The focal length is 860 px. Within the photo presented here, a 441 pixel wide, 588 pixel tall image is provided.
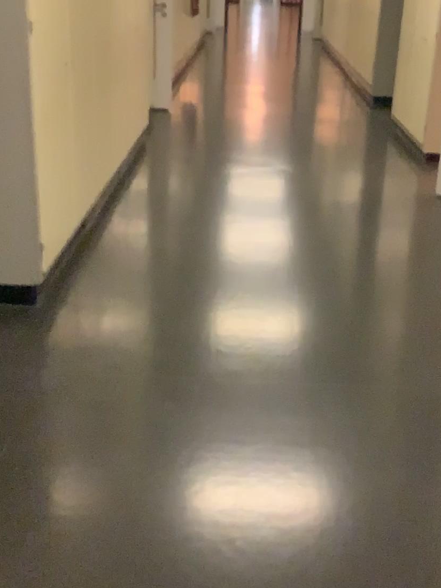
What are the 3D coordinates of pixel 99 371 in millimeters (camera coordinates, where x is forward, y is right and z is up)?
(3116, -439, -280)

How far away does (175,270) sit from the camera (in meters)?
4.08

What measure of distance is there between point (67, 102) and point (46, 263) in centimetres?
79

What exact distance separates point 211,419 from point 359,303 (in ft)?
4.03

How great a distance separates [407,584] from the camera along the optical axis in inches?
82.0

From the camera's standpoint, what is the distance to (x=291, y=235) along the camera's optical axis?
466 cm

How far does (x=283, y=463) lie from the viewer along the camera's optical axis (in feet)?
8.49

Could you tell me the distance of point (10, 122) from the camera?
3405 millimetres

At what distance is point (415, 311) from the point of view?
3.73 m

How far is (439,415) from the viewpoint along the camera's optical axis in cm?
288

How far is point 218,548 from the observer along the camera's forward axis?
2.20m

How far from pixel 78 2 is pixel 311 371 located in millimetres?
2210

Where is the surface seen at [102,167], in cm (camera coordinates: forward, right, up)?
(491, -67, 73)

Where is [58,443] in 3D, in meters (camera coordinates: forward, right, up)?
(2.65, -0.49, -0.46)

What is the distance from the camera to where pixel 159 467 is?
8.36 ft
